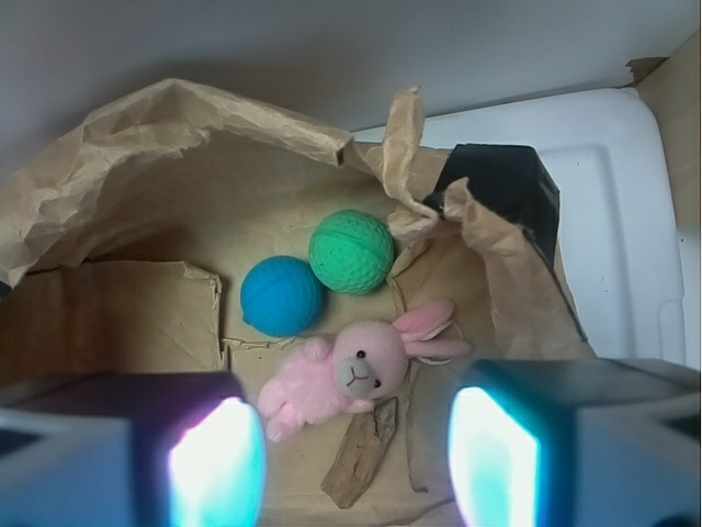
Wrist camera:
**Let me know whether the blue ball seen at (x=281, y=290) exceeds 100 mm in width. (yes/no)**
no

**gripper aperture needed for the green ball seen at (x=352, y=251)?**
~38 mm

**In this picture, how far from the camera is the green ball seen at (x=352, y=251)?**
~157 mm

